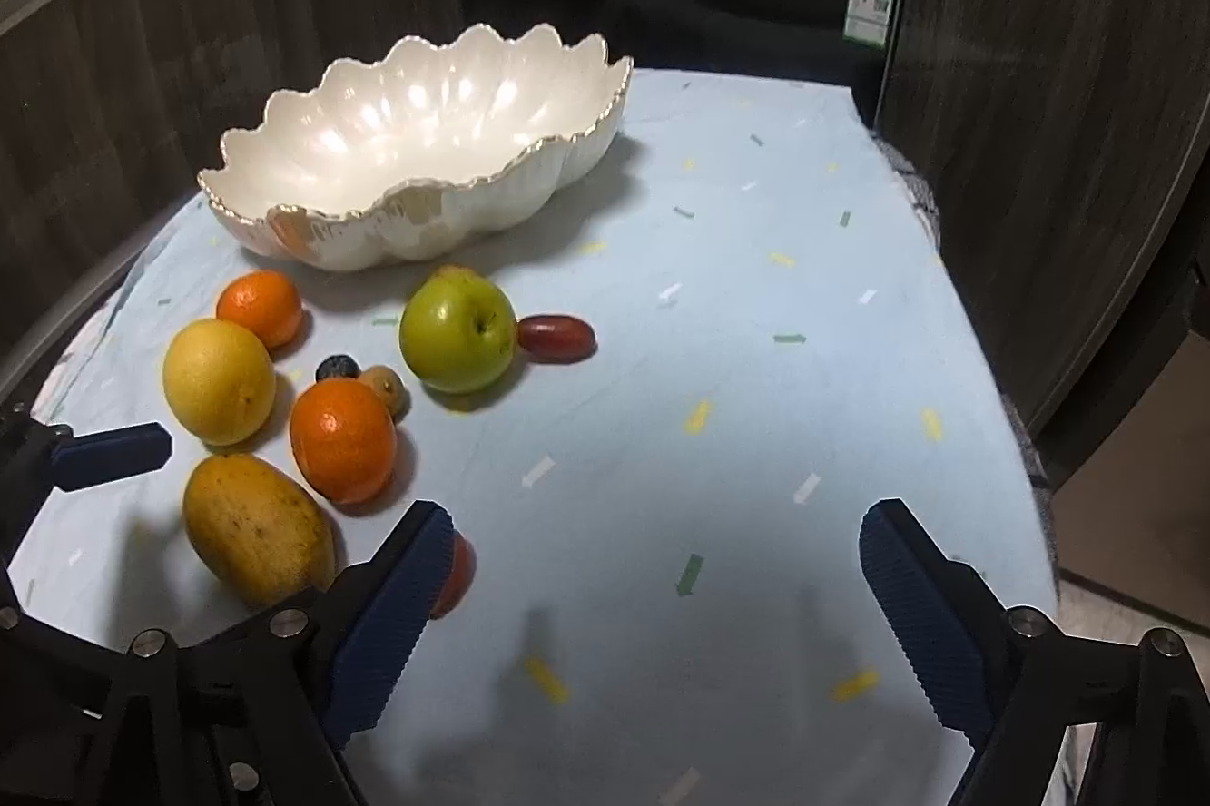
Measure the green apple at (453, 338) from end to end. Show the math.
Physical span ~ 4.6 cm
Edge pixels: (418, 377), (499, 288)
Span in the image = sqrt((499 - 418)**2 + (377 - 288)**2) = 120 px
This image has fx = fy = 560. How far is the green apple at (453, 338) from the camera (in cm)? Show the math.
Distance = focal length * physical span / span in the image = 560 * 4.6 / 120 = 21.5 cm
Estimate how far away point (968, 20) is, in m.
0.380
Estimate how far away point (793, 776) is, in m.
0.120
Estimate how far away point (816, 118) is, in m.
0.397
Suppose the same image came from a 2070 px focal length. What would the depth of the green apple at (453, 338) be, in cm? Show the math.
Distance = focal length * physical span / span in the image = 2070 * 4.6 / 120 = 79.3 cm
